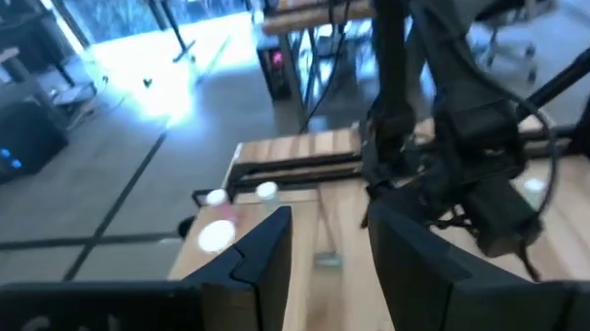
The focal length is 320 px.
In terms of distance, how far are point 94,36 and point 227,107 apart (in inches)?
120.30

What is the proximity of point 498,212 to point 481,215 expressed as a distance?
0.67 inches

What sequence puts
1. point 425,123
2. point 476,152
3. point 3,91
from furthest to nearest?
point 3,91, point 425,123, point 476,152

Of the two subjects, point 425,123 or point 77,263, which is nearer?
point 425,123

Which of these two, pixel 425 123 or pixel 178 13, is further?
pixel 178 13

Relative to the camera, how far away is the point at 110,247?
1859mm

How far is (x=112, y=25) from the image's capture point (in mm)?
4357

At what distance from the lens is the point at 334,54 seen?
8.918ft

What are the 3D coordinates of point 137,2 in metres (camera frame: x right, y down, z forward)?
(-2.072, -2.159, 4.167)

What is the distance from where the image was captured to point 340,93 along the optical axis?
8.192 feet

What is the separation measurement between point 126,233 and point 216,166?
2.262 ft

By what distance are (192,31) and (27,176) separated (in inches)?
107.64

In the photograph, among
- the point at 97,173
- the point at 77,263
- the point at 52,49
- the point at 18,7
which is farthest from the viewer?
the point at 52,49

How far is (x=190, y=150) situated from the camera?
2.44m

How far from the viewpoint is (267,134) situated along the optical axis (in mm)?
2362

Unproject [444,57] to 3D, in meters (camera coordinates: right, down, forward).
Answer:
(0.158, -0.114, 0.330)

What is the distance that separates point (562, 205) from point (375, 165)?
0.35 metres

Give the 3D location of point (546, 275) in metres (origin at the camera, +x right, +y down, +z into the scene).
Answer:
(0.373, 0.164, 0.456)

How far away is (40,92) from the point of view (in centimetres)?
292.8

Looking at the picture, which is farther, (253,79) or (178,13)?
(178,13)

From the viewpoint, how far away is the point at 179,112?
2962 mm

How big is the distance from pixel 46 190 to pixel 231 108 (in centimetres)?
159.0

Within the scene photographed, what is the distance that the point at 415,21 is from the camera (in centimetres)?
34.7
